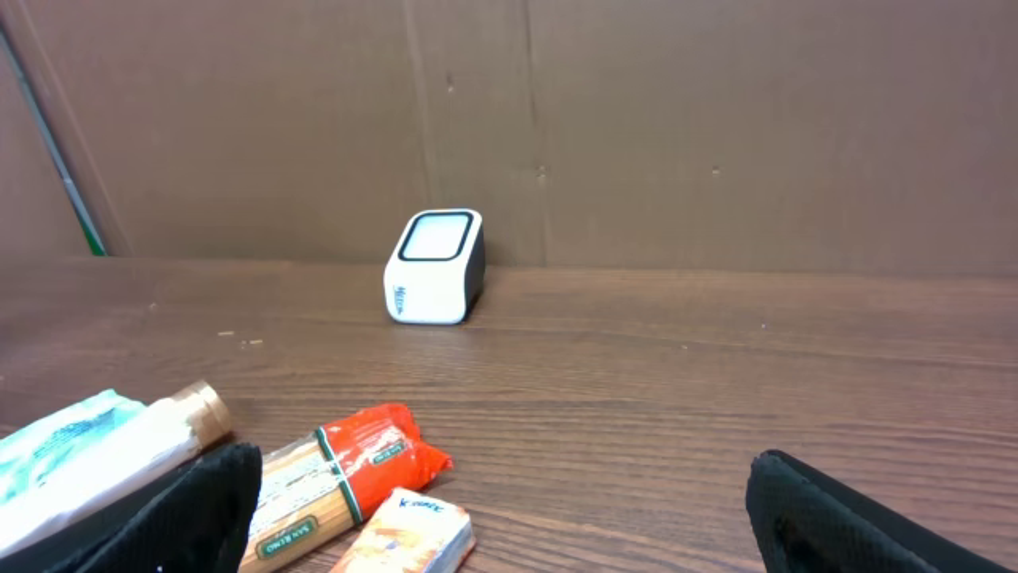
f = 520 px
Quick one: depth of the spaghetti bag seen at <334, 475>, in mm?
313

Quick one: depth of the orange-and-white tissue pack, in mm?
271

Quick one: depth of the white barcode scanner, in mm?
538

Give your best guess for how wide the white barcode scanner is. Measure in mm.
106

